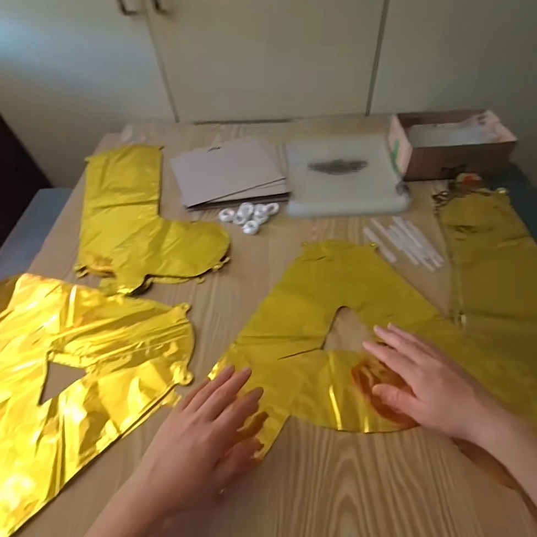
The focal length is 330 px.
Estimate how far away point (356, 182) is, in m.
0.645
